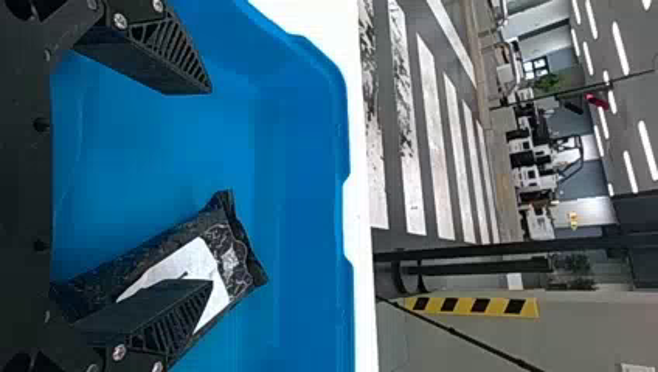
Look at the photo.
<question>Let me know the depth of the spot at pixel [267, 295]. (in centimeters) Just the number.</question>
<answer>32.1</answer>
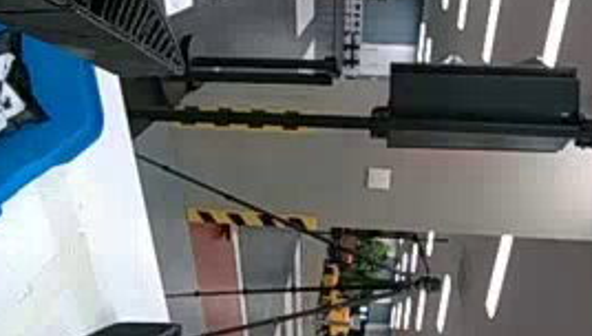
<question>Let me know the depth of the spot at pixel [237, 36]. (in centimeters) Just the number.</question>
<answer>396.8</answer>
